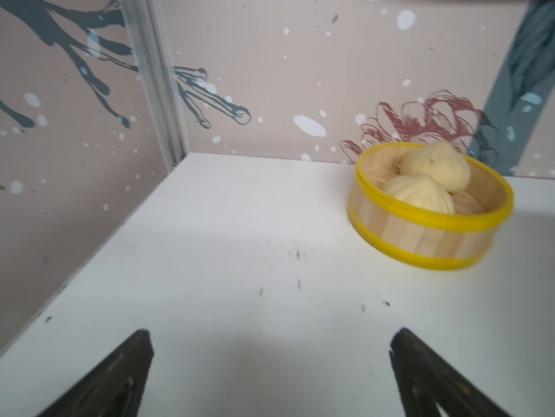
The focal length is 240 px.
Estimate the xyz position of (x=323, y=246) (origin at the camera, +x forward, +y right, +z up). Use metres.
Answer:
(0.294, 0.055, -0.041)

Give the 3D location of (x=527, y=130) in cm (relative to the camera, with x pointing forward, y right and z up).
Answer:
(41.4, 41.4, 12.2)

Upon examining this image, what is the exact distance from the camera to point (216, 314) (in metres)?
0.229

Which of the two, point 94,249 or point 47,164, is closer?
point 47,164

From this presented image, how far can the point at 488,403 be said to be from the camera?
0.211 feet

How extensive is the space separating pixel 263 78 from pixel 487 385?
17.57 inches

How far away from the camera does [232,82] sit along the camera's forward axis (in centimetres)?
42.9

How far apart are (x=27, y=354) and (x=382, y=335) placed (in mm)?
301

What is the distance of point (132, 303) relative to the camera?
236 mm

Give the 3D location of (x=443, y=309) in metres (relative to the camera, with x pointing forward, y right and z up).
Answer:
(0.236, 0.155, -0.088)

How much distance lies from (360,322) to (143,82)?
465 millimetres

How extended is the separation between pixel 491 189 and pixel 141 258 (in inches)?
16.26

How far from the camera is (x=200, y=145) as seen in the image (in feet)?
1.654

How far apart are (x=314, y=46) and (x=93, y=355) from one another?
455 mm

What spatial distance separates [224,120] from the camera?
1.540 ft

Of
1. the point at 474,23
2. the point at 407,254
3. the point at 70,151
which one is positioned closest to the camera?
the point at 407,254

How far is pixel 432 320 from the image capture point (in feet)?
0.751

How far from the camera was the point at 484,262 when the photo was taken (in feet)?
0.912

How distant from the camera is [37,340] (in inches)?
8.25

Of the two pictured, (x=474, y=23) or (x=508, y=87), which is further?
(x=508, y=87)

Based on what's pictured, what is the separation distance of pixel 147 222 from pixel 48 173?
0.388 ft

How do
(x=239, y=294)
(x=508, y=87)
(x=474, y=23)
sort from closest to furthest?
(x=239, y=294), (x=474, y=23), (x=508, y=87)

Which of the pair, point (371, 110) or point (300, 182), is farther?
point (371, 110)
